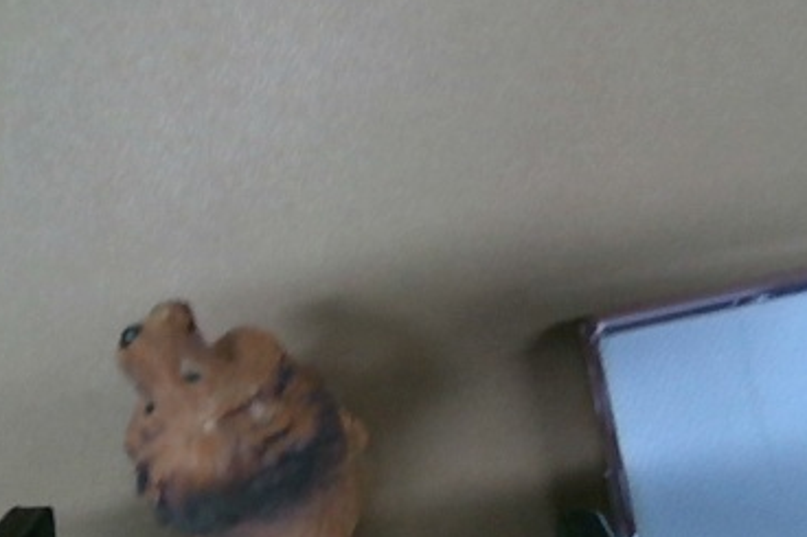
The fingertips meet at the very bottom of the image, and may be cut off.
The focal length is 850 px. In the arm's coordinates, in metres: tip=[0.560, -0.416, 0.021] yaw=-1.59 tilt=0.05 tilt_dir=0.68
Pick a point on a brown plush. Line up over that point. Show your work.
Brown plush: pixel (240, 446)
Where the gripper would land: (308, 530)
Offset right in the image ≈ -0.007 m
Offset up in the image ≈ 0.026 m
Image right, in the arm's axes = (cos(yaw), sin(yaw)) = (cos(-1.59), sin(-1.59)) = (-0.019, -1.000)
Image up, in the arm's axes = (-sin(yaw), cos(yaw)) = (1.000, -0.019)
Move = offset right × image right + offset up × image up = -0.007 × (-0.019, -1.000) + 0.026 × (1.000, -0.019) = (0.026, 0.007) m
New position = tip + move = (0.560, -0.416) + (0.026, 0.007) = (0.586, -0.409) m
Length of the move = √(0.026² + 0.007²) = 0.027 m
Lined up before moving (within 0.02 m)? 0.027 ≥ 0.02, so no
